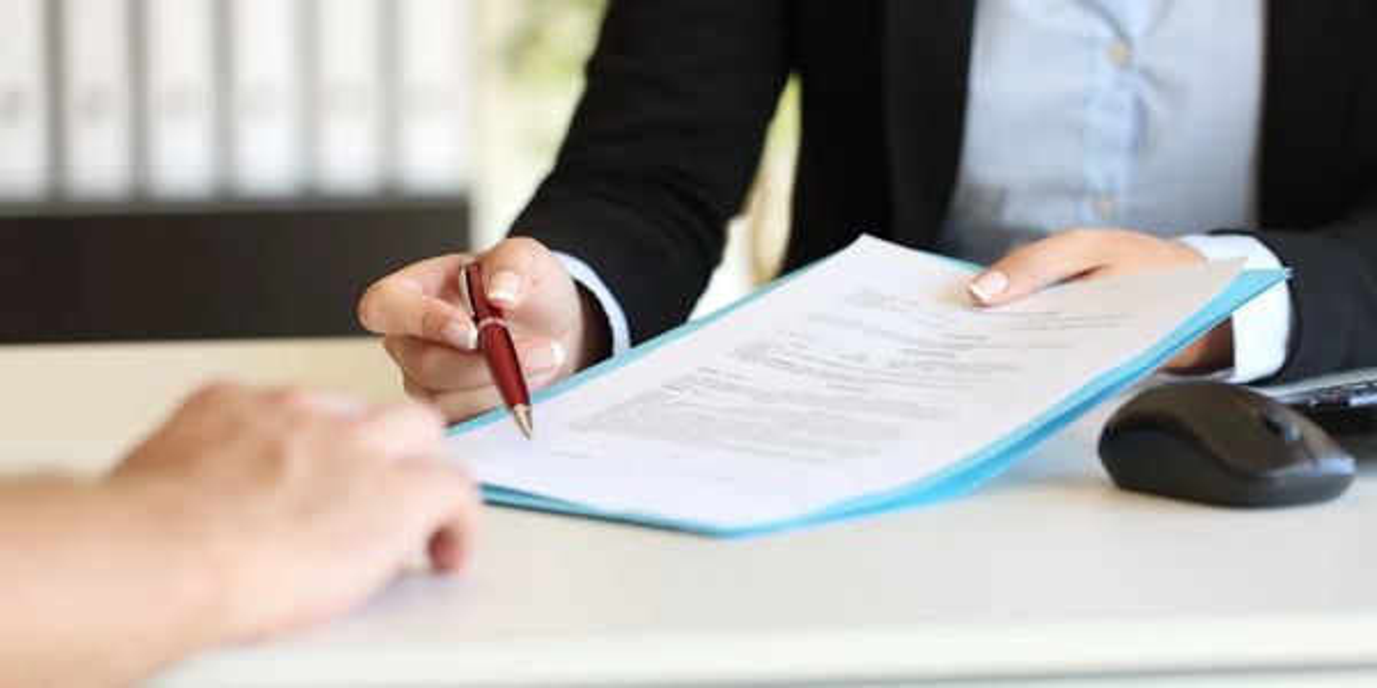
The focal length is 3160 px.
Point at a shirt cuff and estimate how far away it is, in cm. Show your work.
Pixel: (1256, 313)
Edge pixels: (1231, 235), (1270, 374)
Size in pixels = √((1270 - 1231)² + (374 - 235)²) = 144 px
Real size ≈ 7.0 cm
Depth = focal length · real size / size in pixels = 3160 · 7.0 / 144 = 153.6 cm
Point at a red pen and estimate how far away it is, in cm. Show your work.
Pixel: (496, 347)
Edge pixels: (467, 264), (531, 436)
Size in pixels = √((531 - 467)² + (436 - 264)²) = 184 px
Real size ≈ 8.1 cm
Depth = focal length · real size / size in pixels = 3160 · 8.1 / 184 = 139.1 cm
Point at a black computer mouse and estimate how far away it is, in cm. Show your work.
Pixel: (1222, 448)
Edge pixels: (1102, 434), (1355, 466)
Size in pixels = √((1355 - 1102)² + (466 - 434)²) = 255 px
Real size ≈ 9.9 cm
Depth = focal length · real size / size in pixels = 3160 · 9.9 / 255 = 122.7 cm
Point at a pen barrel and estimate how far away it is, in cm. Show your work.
Pixel: (503, 363)
Edge pixels: (489, 322), (517, 402)
Size in pixels = √((517 - 489)² + (402 - 322)²) = 85 px
Real size ≈ 3.7 cm
Depth = focal length · real size / size in pixels = 3160 · 3.7 / 85 = 137.6 cm
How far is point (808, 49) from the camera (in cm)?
199.8
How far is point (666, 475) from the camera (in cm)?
125.7
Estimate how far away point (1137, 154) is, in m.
1.912
